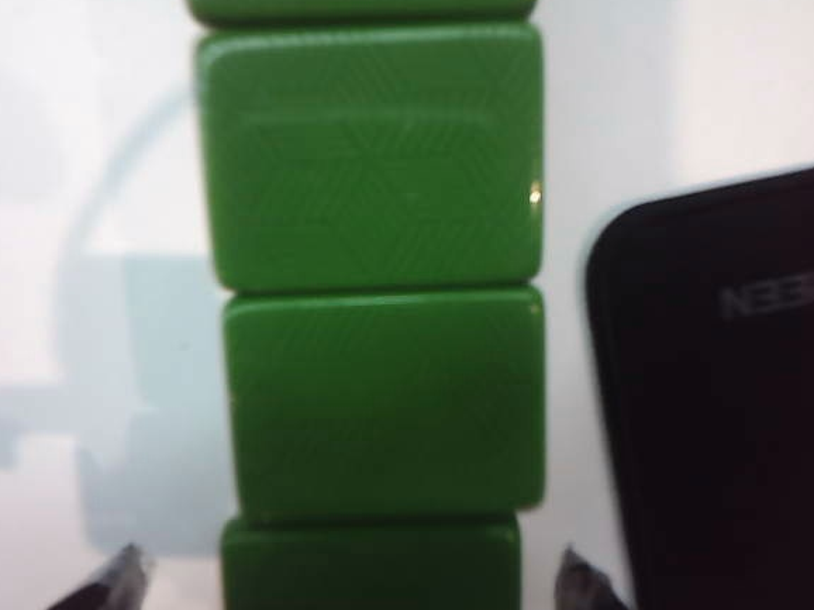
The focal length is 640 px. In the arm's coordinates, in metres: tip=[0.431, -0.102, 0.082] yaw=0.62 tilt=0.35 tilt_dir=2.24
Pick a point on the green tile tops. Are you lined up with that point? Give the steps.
Green tile tops: pixel (375, 403)
Spot straight below the gripper: (345, 574)
Error right in the picture: about 0.004 m
Error up in the picture: about 0.027 m
Picture right, in the arm's axes = (cos(yaw), sin(yaw)) = (cos(0.62), sin(0.62)) = (0.814, 0.581)
Picture up, in the arm's axes = (-sin(yaw), cos(yaw)) = (-0.581, 0.814)
Move = error right * picture right + error up * picture up = 0.004 * (0.814, 0.581) + 0.027 * (-0.581, 0.814) = (-0.012, 0.024) m
Goal = tip + move = (0.431, -0.102) + (-0.012, 0.024) = (0.419, -0.078) m
Distance to move = sqrt((-0.012)^2 + 0.024^2) = 0.027 m
Lined up (within 0.02 m)? 0.027 >= 0.02, so no
